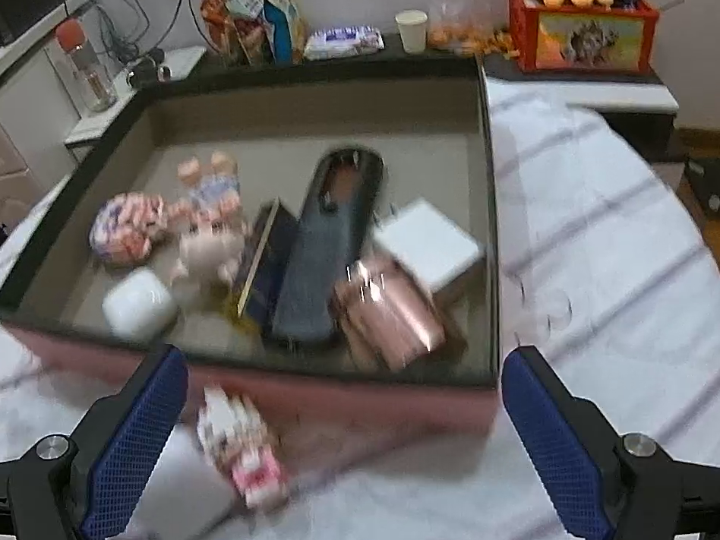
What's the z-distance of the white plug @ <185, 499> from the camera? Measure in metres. around 0.164 m
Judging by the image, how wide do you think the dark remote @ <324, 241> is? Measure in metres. around 0.038 m
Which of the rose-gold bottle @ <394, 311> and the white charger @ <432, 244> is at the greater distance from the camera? the white charger
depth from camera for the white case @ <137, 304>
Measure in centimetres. around 25.0 cm
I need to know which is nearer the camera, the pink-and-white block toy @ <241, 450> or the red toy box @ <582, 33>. the pink-and-white block toy
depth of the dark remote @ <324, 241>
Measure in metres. around 0.265 m
